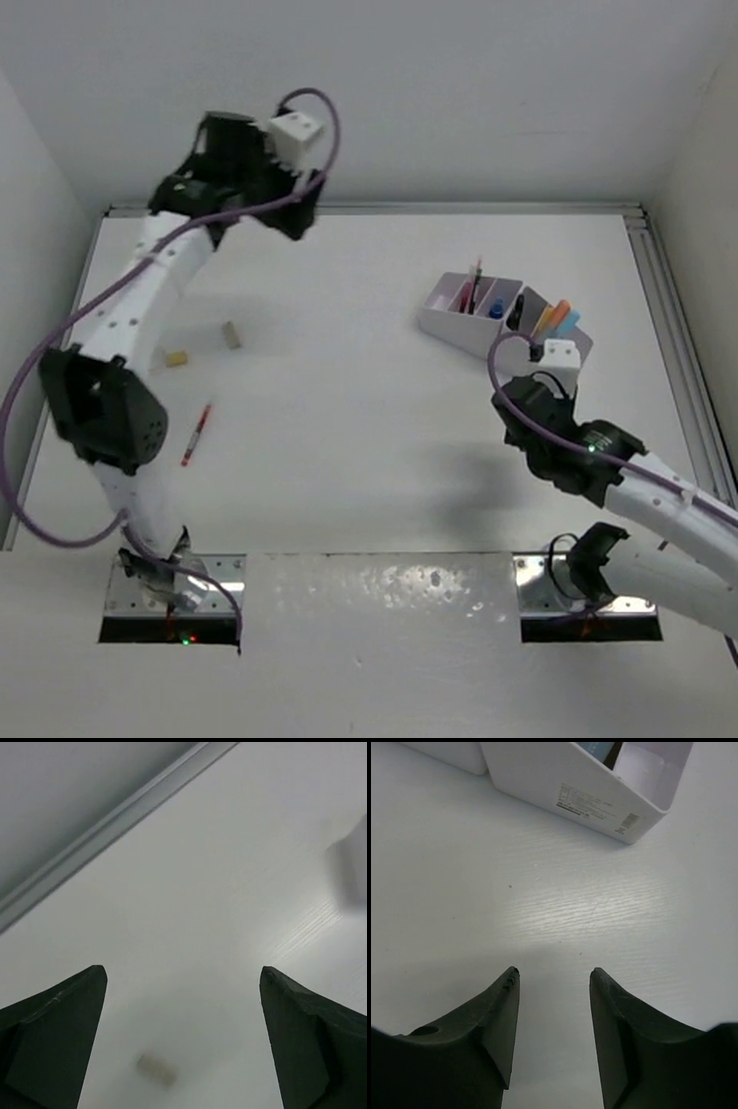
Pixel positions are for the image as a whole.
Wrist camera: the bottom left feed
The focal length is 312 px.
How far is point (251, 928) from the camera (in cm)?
41.7
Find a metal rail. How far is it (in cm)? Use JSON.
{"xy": [72, 862], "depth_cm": 47.2}
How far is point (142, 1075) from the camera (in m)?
0.41
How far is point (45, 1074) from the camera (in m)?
0.09
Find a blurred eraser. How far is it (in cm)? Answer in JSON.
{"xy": [156, 1070], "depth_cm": 40.8}
